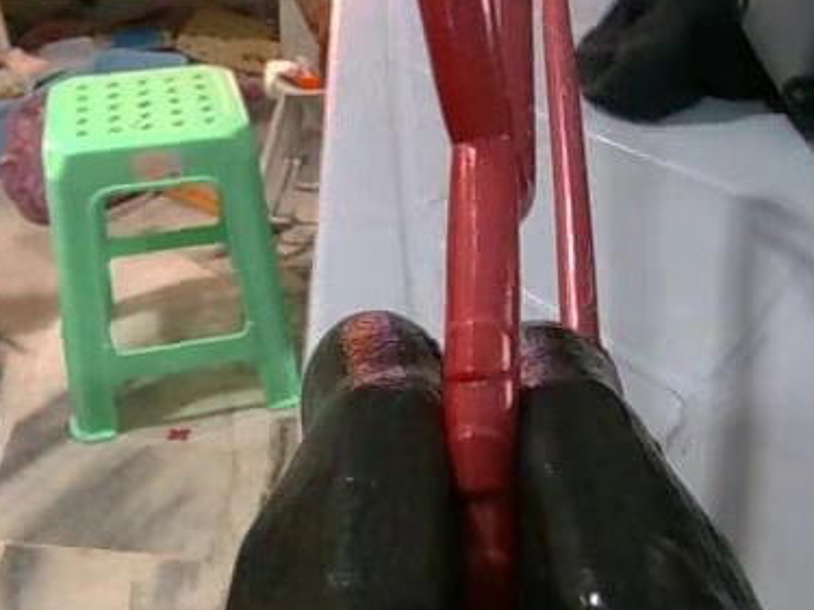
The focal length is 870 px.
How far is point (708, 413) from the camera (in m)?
0.219
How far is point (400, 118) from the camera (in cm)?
36.5
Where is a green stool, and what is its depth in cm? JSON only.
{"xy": [120, 124], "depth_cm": 106.8}
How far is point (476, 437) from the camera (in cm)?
7.0
